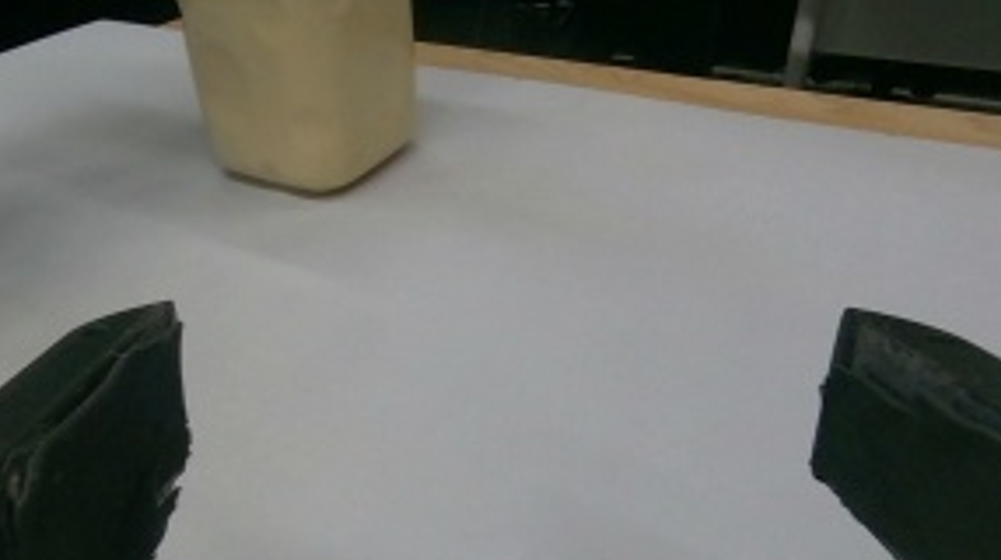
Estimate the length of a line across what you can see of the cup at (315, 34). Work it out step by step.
Real size ≈ 9.9 cm
Endpoints: (187, 47), (410, 25)
Size in the image = √((410 - 187)² + (47 - 25)²) = 224 px
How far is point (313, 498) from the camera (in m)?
0.21
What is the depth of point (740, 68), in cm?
165.4
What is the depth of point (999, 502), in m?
0.07
